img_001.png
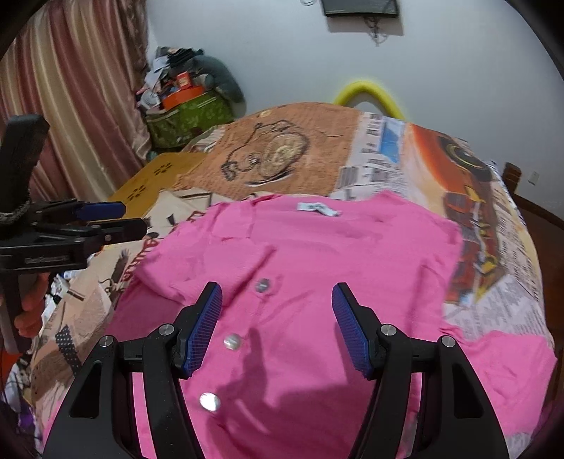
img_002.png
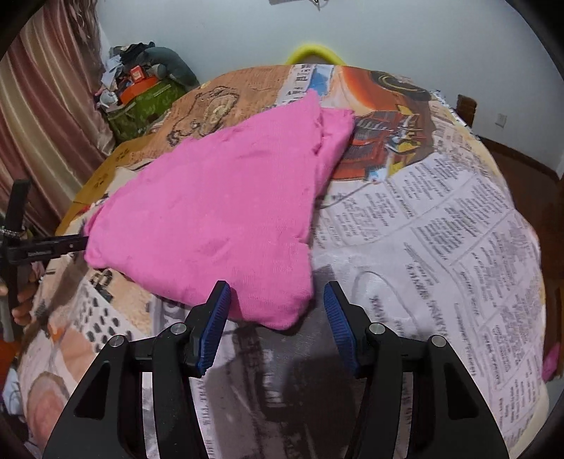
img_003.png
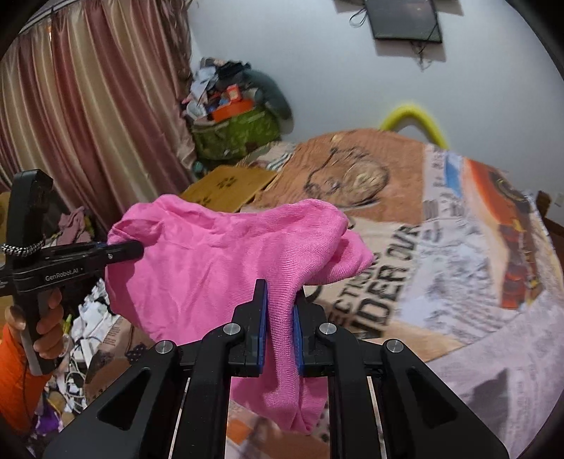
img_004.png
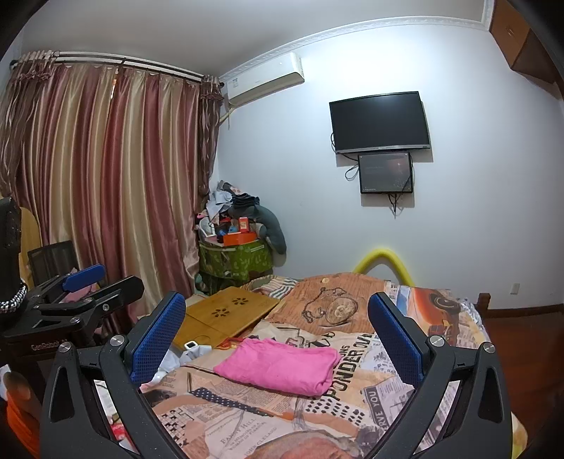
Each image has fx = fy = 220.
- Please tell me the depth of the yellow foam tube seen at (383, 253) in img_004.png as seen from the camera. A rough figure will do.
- ~148 centimeters
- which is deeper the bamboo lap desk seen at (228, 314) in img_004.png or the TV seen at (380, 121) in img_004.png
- the TV
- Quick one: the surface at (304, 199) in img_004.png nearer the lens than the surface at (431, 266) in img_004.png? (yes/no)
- no
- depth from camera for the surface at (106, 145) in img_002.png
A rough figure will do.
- ~125 centimeters
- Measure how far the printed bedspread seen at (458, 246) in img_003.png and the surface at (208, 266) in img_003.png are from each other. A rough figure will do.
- ~34 centimeters
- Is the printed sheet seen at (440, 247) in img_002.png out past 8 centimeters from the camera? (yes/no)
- yes
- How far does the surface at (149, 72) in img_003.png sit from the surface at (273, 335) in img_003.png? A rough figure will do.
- ~196 centimeters
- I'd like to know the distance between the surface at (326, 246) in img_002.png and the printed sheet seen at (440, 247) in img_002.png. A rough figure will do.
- ~8 centimeters
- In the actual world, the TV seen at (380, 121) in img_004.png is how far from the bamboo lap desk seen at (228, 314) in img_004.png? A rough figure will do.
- ~154 centimeters
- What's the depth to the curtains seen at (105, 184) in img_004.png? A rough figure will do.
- ~130 centimeters
